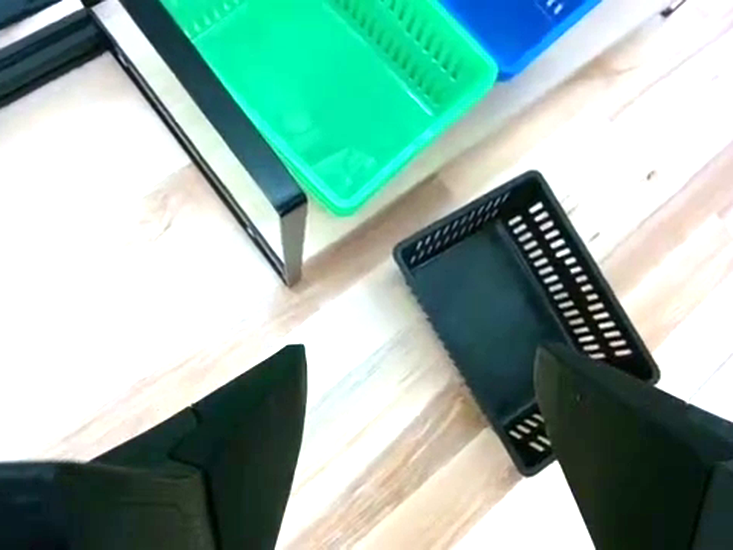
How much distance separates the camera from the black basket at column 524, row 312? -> 357 mm
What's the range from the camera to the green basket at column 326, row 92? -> 295 mm
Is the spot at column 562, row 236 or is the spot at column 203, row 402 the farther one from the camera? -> The spot at column 562, row 236
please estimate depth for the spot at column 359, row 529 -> 313 mm
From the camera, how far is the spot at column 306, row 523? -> 309 mm
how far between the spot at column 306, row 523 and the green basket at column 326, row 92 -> 265 mm
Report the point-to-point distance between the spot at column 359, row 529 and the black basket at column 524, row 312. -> 186 mm
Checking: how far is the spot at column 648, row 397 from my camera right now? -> 76 mm
